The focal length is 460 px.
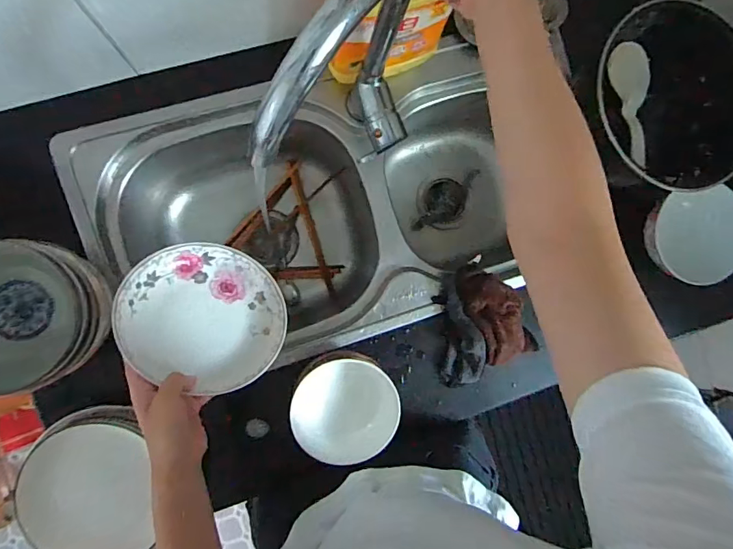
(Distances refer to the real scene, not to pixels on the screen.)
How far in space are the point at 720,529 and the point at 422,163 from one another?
2.340ft

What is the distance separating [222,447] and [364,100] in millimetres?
482

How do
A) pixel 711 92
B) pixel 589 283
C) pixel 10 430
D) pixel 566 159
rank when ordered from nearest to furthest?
pixel 589 283, pixel 566 159, pixel 711 92, pixel 10 430

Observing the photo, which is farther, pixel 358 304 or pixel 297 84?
pixel 358 304

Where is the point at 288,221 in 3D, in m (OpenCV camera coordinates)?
(-0.143, -0.097, 0.835)

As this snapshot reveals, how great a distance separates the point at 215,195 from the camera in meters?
0.810

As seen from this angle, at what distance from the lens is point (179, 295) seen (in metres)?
0.510

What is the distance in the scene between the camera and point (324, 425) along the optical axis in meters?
0.559

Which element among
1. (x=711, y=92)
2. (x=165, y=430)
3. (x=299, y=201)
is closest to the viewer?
(x=165, y=430)

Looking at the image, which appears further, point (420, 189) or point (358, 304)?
point (420, 189)

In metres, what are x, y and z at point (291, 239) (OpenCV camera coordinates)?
(-0.136, -0.064, 0.829)

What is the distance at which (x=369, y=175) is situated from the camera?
649mm

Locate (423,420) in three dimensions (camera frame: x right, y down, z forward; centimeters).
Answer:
(8.3, 21.4, 66.7)

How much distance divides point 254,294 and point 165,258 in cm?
10.5

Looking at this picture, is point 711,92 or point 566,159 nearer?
point 566,159

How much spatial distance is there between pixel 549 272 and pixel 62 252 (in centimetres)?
49.2

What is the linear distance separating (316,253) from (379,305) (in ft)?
0.789

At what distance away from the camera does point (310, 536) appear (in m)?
0.474

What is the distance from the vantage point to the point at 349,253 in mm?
825

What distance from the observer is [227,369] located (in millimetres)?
483

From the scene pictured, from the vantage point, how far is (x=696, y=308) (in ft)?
2.357

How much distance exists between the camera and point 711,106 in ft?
2.023

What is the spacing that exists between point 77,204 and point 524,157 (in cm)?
53.9
